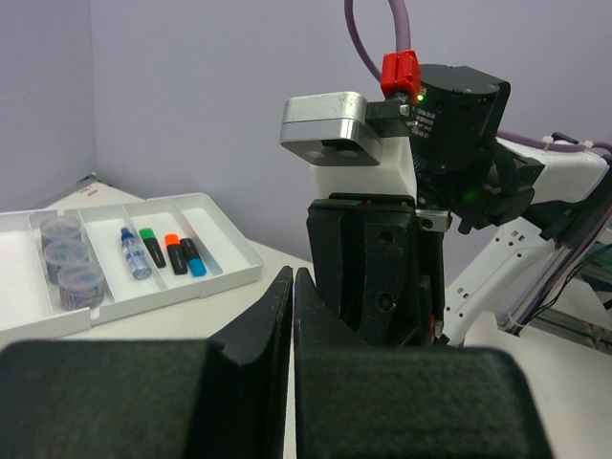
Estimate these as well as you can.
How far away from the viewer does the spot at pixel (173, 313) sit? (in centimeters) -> ~61.3 cm
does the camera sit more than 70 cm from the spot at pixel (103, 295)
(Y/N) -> N
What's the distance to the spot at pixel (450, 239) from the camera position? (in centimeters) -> ~77.7 cm
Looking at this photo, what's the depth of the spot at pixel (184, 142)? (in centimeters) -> ~81.6 cm
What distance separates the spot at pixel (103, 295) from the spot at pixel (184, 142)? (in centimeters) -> ~38.2 cm
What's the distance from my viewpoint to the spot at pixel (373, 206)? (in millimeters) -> ~190 mm
